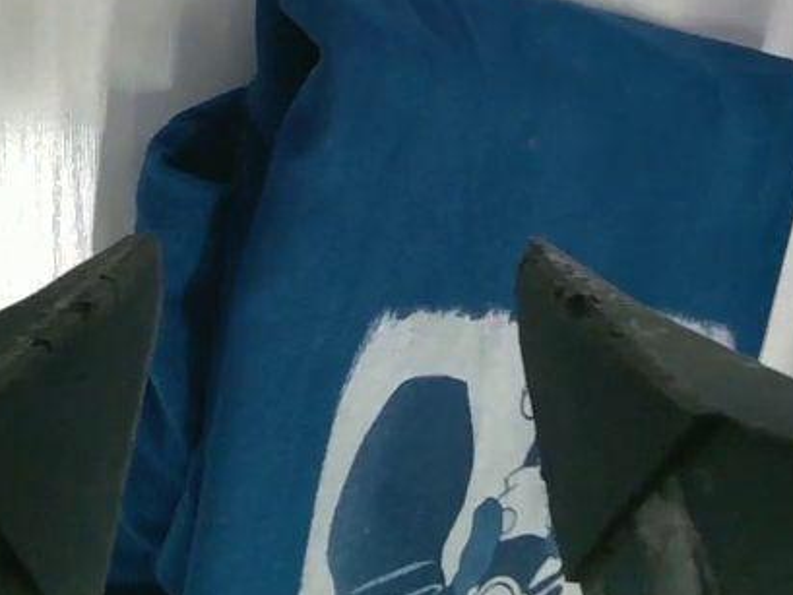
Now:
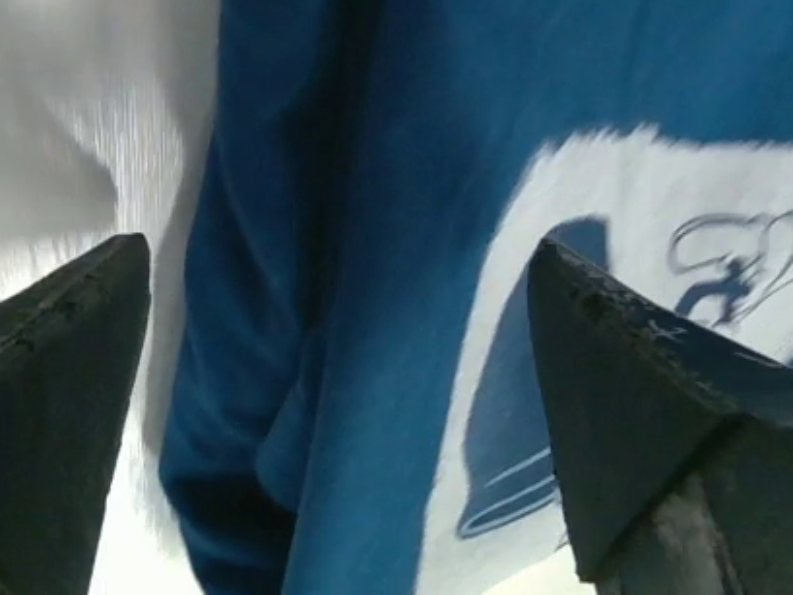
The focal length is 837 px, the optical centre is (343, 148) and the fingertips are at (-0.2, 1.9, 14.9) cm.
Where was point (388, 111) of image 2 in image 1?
[257, 288]
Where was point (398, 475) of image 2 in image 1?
[266, 572]
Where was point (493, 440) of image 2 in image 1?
[354, 552]
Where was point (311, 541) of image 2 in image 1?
out of view
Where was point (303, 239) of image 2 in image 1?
[189, 384]
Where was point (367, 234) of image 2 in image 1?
[233, 380]
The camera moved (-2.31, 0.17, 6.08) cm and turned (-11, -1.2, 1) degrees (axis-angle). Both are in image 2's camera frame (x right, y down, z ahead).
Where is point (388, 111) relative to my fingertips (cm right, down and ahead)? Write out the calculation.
In image 1: (257, 288)
Lens distortion: small
Corrected for the turn = (257, 288) rotated by (11, 1.2, -1) degrees = (277, 127)
Disparity in x = 277 - 388 = -111 px
Pixels from centre = 277 - 343 = -66 px
Depth = (focal length · move right - pixels from centre · move ahead) / disparity = (837 · (-2.31) - (-66) · 6.08) / (-111) = (-1933.47 - (-401.28)) / (-111) = -1532.19 / (-111) = 13.8 cm
Right of the camera = (x - centre x) · depth / focal length = (388 - 343) · 13.8 / 837 = 0.7 cm
Down from the camera = (y - centre y) · depth / focal length = (111 - 148) · 13.8 / 837 = -0.6 cm
Offset = (right, down, depth) - fingertips = (0.7, -0.6, 13.8) - (-0.2, 1.9, 14.9) = (0.9, -2.5, -1.1) cm
Between the fingers? no
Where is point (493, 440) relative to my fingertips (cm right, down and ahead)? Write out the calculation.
In image 1: (354, 552)
Lens distortion: small
Corrected for the turn = (354, 552) rotated by (11, 1.2, -1) degrees = (375, 368)
Disparity in x = 375 - 493 = -118 px
Pixels from centre = 375 - 343 = 32 px
Depth = (focal length · move right - pixels from centre · move ahead) / disparity = (837 · (-2.31) - 32 · 6.08) / (-118) = (-1933.47 - 194.56) / (-118) = -2128.03 / (-118) = 18.0 cm
Right of the camera = (x - centre x) · depth / focal length = (493 - 343) · 18.0 / 837 = 3.2 cm
Down from the camera = (y - centre y) · depth / focal length = (440 - 148) · 18.0 / 837 = 6.3 cm
Offset = (right, down, depth) - fingertips = (3.2, 6.3, 18.0) - (-0.2, 1.9, 14.9) = (3.4, 4.4, 3.1) cm
Between the fingers? no
